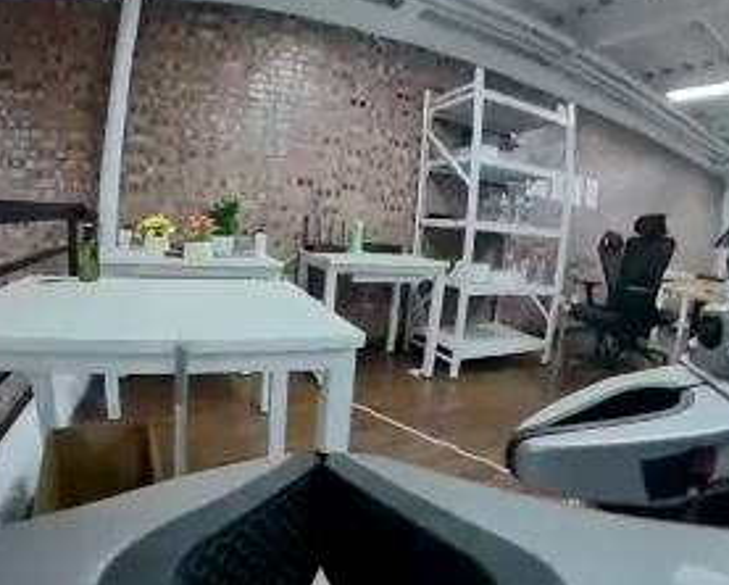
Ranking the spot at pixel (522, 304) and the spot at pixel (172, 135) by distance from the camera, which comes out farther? The spot at pixel (522, 304)
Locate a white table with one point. (135, 330)
